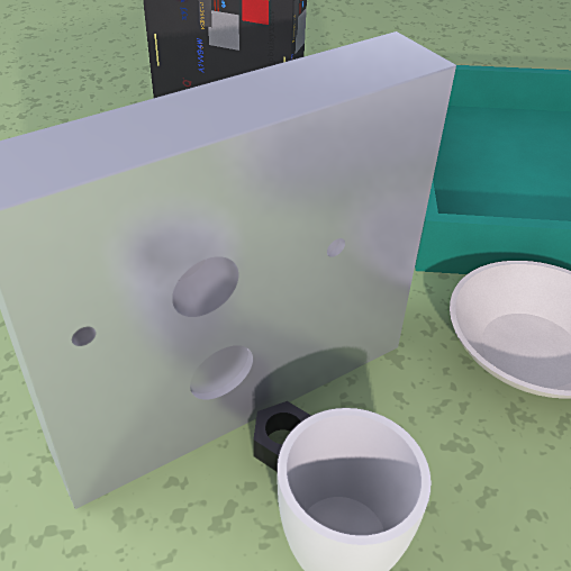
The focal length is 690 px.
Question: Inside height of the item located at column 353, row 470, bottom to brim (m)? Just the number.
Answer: 0.05

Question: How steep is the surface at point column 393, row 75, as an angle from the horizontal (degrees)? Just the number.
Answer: 0

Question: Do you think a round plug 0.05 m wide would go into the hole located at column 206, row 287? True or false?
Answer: False

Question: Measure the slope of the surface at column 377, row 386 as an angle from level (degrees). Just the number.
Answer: 0

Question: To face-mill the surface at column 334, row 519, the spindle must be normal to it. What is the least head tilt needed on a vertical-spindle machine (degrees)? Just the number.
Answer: 0

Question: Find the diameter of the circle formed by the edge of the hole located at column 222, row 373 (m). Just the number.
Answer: 0.03

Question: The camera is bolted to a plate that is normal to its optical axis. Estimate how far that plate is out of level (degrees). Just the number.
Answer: 46

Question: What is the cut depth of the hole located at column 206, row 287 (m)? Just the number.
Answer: 0.02

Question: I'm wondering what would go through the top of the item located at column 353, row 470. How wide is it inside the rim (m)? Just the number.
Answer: 0.05

